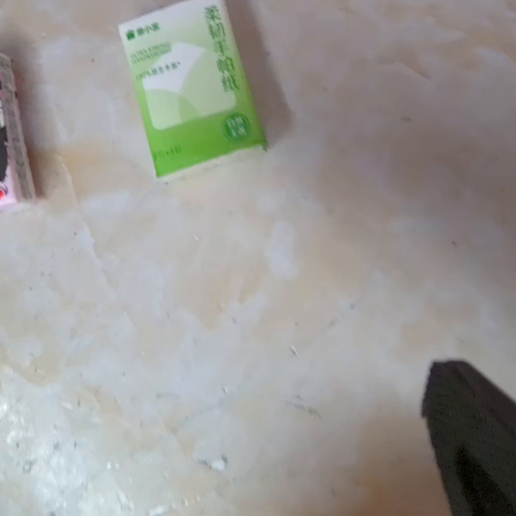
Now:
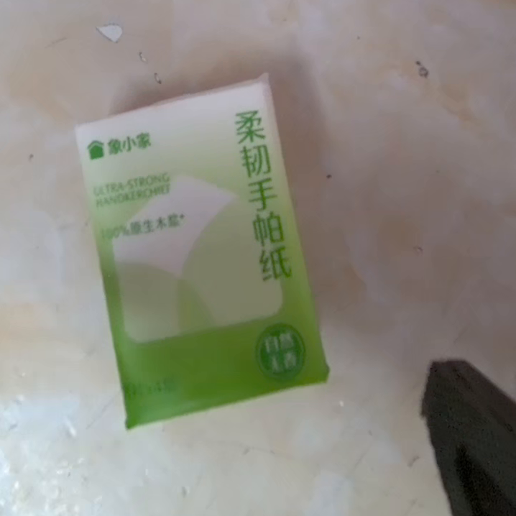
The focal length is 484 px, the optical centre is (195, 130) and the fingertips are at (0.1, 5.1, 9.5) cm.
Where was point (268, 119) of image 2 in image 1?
[222, 10]
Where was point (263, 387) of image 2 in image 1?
[229, 146]
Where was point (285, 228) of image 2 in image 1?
[235, 65]
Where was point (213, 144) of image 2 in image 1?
[192, 24]
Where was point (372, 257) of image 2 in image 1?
[297, 96]
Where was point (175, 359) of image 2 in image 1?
[180, 135]
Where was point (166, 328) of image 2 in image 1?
[174, 120]
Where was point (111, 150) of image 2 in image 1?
[138, 33]
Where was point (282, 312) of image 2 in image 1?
[235, 107]
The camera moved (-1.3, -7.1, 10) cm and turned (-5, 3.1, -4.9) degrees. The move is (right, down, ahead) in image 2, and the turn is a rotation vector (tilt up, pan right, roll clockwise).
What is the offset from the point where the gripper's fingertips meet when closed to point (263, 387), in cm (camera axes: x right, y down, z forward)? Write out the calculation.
In image 1: (229, 146)
Lens distortion: small
Without the rotation = (229, 146) rotated by (5, -3.1, 4.9) degrees = (203, 106)
Disparity in y = 106 − 387 = -281 px
Pixels from centre = 106 − 130 = -24 px
Depth = (focal length × move down − pixels from centre × move ahead) / disparity = (484 × (-7.1) − (-24) × 10) / (-281) = (-3436.4 − (-240)) / (-281) = -3196.4 / (-281) = 11.4 cm
Right of the camera ≈ 1.6 cm
Down from the camera ≈ 5.6 cm
From the fingertips = (right, down, depth) − fingertips = (1.6, 5.6, 11.4) − (0.1, 5.1, 9.5) = (1.5, 0.5, 1.9) cm
Between the fingers? maybe
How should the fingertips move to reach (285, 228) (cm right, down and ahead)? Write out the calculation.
In image 1: (235, 65)
Lens distortion: small
Without the rotation = (235, 65) rotated by (5, -3.1, 4.9) degrees = (216, 24)
Disparity in y = 24 − 228 = -204 px
Pixels from centre = 24 − 130 = -106 px
Depth = (focal length × move down − pixels from centre × move ahead) / disparity = (484 × (-7.1) − (-106) × 10) / (-204) = (-3436.4 − (-1060)) / (-204) = -2376.4 / (-204) = 11.6 cm
Right of the camera ≈ 2.2 cm
Down from the camera ≈ 2.2 cm
From the fingertips = (right, down, depth) − fingertips = (2.2, 2.2, 11.6) − (0.1, 5.1, 9.5) = (2.1, -2.9, 2.1) cm
Between the fingers? no
